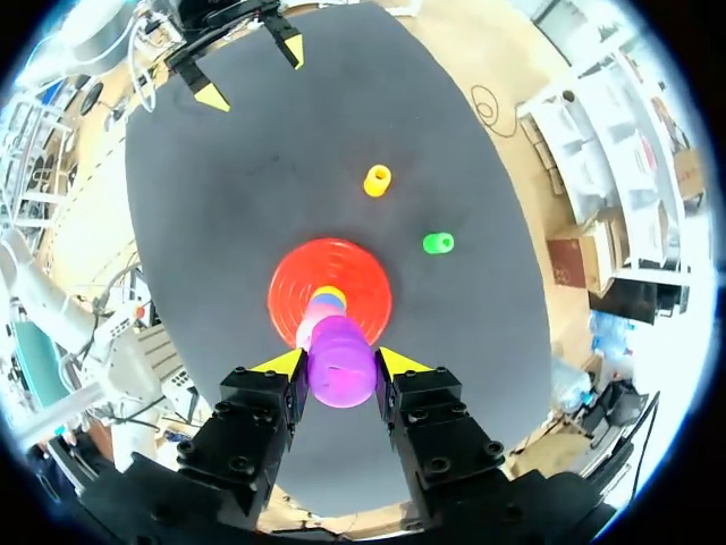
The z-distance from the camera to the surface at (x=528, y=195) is 105.4cm.
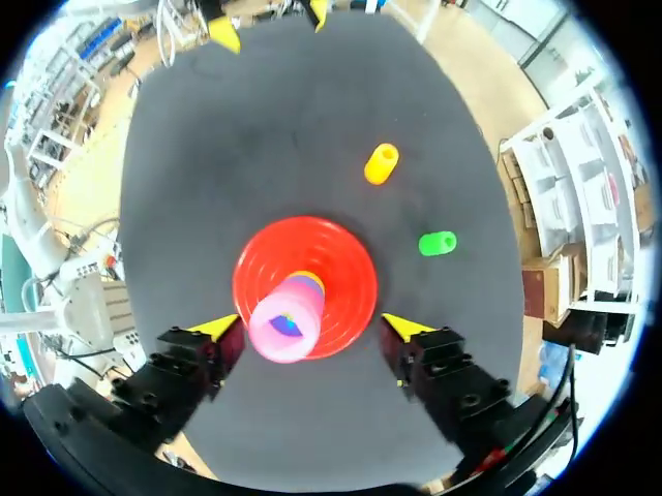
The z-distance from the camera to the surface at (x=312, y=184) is 27.3cm.
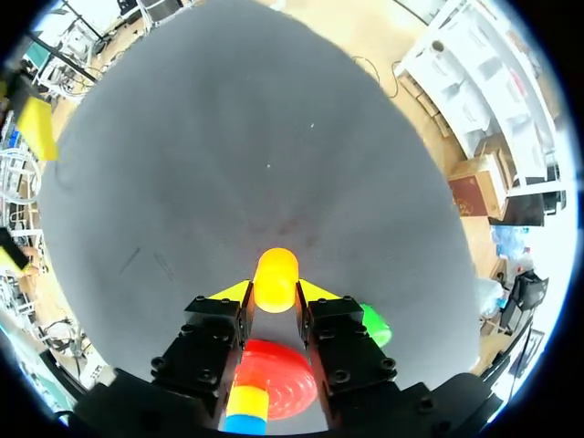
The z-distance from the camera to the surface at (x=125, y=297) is 17.8cm.
